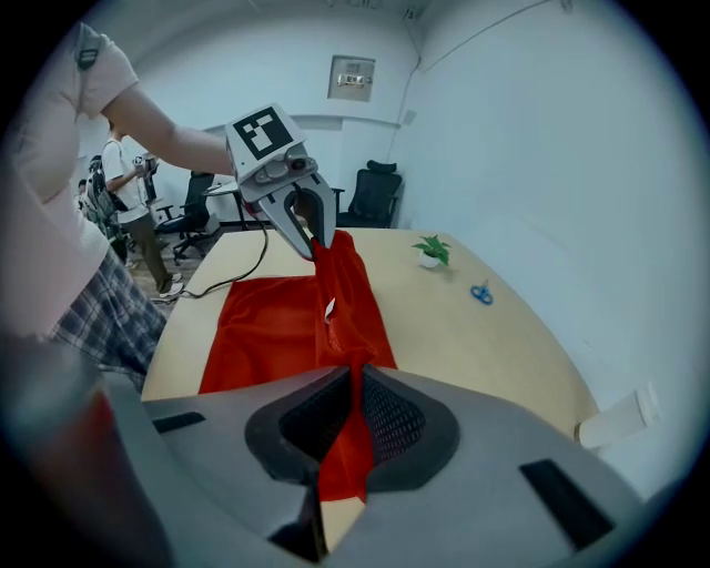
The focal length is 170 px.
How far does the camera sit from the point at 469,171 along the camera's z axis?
2.472 ft

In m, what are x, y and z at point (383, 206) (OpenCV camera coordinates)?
(0.298, -0.845, 1.738)

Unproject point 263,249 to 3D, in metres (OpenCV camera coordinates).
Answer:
(-0.286, -0.108, 0.476)

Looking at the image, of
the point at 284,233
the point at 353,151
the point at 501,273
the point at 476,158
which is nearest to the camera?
the point at 284,233

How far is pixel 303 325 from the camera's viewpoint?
11.62 inches

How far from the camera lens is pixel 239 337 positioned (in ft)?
0.83

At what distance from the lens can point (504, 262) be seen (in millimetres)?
598

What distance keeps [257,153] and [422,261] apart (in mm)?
467

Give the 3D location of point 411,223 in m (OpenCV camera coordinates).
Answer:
(0.546, -0.601, 1.578)

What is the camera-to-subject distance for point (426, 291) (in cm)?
41.2

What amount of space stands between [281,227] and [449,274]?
487 mm

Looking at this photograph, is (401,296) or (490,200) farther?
(490,200)

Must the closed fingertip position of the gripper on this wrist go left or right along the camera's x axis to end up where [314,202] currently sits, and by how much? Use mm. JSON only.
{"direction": "left", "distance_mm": 48}

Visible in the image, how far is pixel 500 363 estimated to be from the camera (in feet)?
0.88

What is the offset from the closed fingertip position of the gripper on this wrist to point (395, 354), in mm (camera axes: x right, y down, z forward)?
(75, 69, 168)

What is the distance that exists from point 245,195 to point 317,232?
3.95 inches

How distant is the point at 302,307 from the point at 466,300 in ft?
1.35

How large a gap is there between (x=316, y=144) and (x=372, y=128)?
66.9cm

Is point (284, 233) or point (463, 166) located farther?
point (463, 166)

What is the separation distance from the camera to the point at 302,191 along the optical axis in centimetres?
19.5

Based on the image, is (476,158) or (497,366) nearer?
(497,366)

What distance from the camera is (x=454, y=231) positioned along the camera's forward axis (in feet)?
3.11

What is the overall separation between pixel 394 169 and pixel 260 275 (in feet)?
6.23

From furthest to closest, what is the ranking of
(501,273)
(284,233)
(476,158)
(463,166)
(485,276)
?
(463,166), (476,158), (501,273), (485,276), (284,233)

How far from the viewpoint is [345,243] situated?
0.22 m

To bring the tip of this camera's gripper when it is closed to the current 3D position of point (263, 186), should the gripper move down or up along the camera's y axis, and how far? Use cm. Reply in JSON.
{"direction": "up", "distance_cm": 16.9}

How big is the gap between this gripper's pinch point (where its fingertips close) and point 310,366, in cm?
16.6
